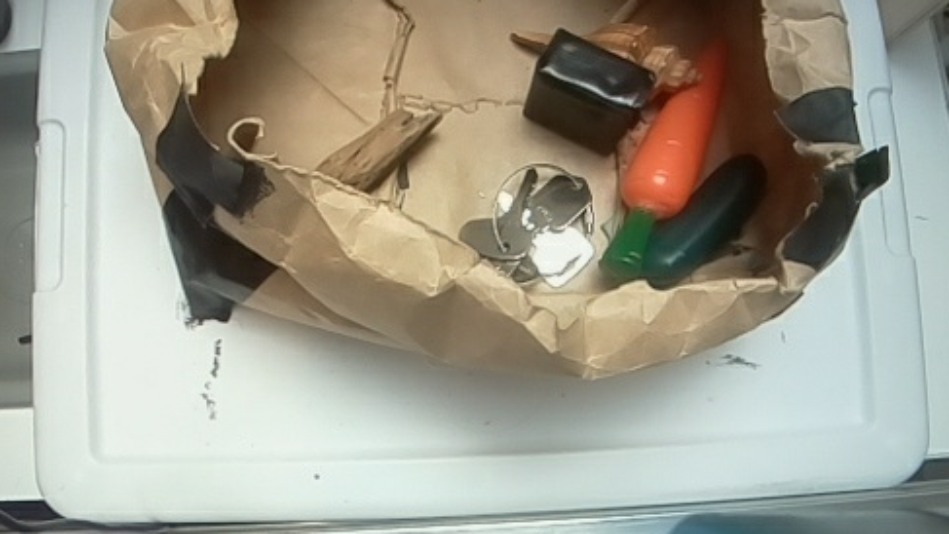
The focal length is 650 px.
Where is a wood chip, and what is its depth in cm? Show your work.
Position in the image: (380, 151)
Opposite edges: (368, 128), (397, 168)
Span in the image = √((397 - 368)² + (168 - 128)²) = 49 px
Physical span ≈ 2.1 cm
Distance = focal length × physical span / span in the image = 650 × 2.1 / 49 = 27.9 cm
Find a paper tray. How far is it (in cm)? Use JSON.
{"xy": [388, 271], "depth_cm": 18.5}
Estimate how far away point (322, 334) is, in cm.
29.5
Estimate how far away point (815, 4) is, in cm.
19.3
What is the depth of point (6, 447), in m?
0.297
